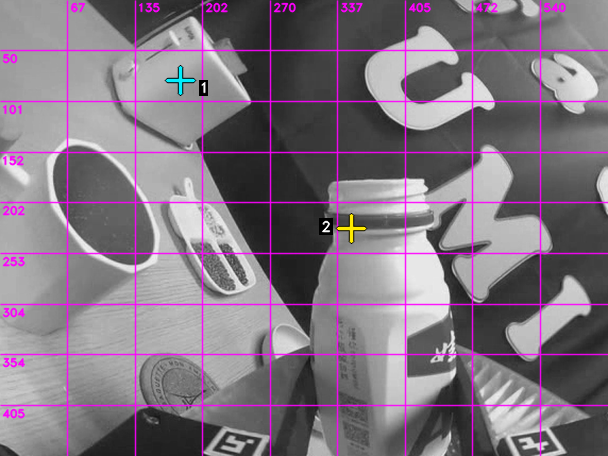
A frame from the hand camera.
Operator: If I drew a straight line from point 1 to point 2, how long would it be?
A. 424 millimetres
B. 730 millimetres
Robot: A. 424 millimetres
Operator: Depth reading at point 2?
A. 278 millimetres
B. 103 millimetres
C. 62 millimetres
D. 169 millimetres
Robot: B. 103 millimetres
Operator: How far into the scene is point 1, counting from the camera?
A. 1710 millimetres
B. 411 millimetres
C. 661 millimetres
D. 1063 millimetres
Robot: B. 411 millimetres
